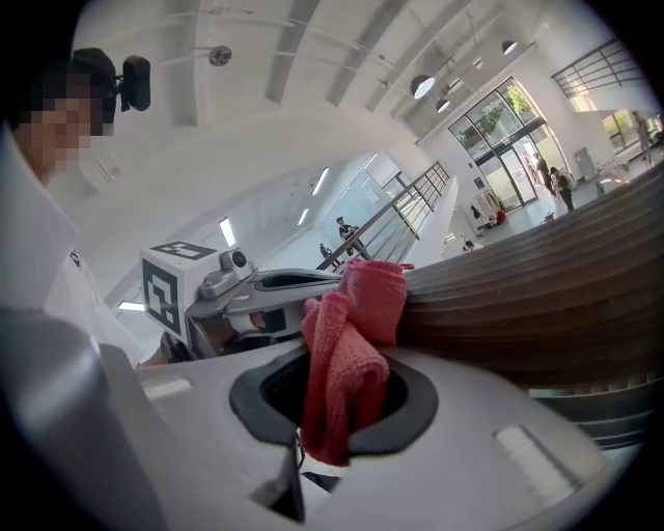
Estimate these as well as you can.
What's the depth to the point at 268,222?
5.92 m
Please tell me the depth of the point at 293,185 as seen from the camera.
4.91 m
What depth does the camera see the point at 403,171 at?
3.81 m
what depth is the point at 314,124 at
2.23 m
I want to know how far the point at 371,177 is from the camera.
4.54 m
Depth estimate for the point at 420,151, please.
4.93 m
